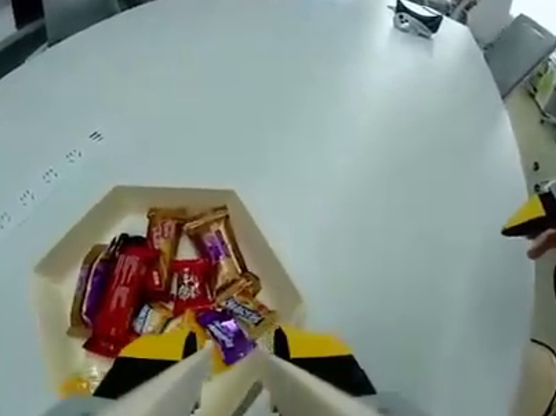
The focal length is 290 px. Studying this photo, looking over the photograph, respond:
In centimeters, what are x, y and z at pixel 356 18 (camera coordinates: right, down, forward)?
(26.4, -56.8, 73.1)

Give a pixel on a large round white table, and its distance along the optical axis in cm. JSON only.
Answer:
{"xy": [334, 135], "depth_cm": 35.4}

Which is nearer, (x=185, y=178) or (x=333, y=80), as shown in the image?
(x=185, y=178)

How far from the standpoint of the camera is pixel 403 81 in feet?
1.577

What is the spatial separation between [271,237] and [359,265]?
8.4cm

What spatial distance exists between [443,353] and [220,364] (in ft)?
0.626

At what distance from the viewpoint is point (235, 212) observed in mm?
241

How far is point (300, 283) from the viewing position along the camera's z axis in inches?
9.29

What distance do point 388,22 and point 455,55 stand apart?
24.6 cm

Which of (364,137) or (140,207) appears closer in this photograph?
(140,207)

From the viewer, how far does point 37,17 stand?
1.061 m

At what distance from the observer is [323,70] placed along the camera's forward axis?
1.523 ft

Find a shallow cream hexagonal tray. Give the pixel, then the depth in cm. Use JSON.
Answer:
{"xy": [53, 273], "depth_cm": 18.9}

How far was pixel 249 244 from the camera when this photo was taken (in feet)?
0.762

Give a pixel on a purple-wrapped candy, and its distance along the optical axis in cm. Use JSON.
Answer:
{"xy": [226, 332], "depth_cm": 18.9}

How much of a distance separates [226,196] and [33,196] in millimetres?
242

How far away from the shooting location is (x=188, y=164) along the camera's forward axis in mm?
303

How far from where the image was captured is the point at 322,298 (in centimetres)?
23.0

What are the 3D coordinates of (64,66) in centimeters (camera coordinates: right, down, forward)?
(-46.6, -32.4, 46.5)

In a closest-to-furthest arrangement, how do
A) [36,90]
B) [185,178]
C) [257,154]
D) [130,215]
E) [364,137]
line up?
[130,215] < [185,178] < [257,154] < [364,137] < [36,90]
